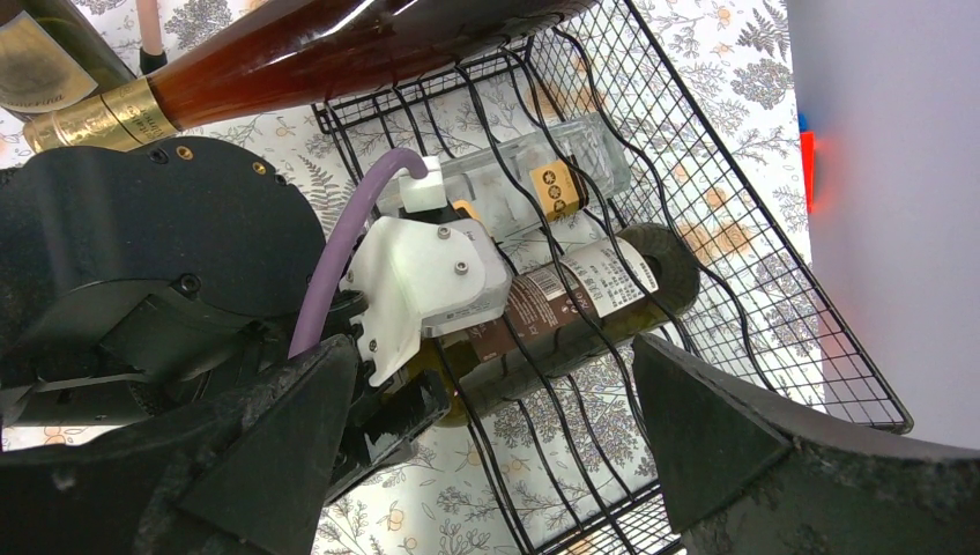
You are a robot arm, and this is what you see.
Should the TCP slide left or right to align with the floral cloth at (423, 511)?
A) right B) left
B) left
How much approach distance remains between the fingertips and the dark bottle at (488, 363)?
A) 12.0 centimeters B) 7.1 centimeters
B) 7.1 centimeters
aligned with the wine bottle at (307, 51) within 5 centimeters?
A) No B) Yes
A) No
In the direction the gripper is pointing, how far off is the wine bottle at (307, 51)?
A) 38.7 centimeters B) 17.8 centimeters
B) 17.8 centimeters
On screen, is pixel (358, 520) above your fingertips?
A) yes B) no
B) no
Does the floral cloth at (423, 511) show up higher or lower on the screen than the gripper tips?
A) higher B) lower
B) lower
